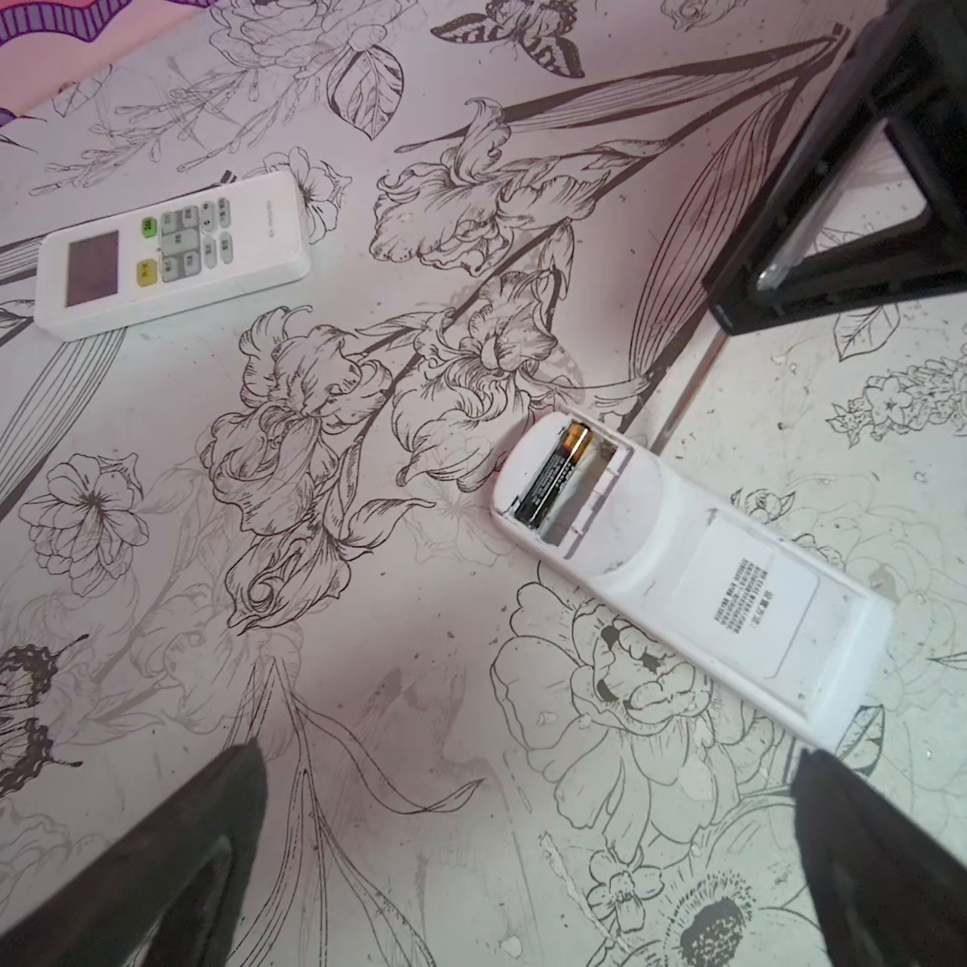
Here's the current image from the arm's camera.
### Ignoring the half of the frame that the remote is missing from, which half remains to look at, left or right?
right

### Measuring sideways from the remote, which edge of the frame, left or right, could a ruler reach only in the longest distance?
left

